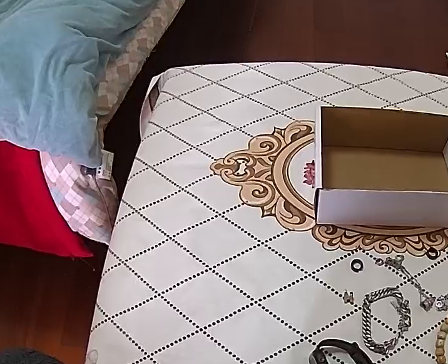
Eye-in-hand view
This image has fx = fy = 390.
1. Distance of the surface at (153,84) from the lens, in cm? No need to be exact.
67 cm
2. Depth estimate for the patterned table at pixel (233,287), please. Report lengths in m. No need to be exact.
0.39 m
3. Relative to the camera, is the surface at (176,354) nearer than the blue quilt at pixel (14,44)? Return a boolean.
True
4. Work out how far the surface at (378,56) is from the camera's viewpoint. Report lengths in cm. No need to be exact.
130 cm
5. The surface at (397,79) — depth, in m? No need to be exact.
0.55 m
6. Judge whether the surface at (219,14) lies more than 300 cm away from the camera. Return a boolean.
False
